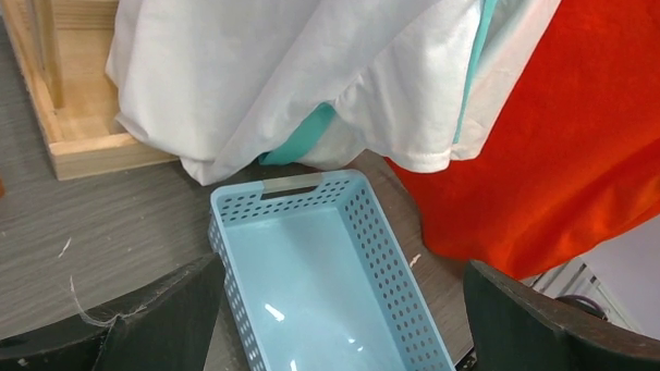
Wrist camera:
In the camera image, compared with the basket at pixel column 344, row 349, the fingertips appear higher.
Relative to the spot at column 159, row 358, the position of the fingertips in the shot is higher.
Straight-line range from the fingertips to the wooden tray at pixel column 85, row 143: 16.8in.
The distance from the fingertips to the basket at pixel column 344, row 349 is 16.1in.
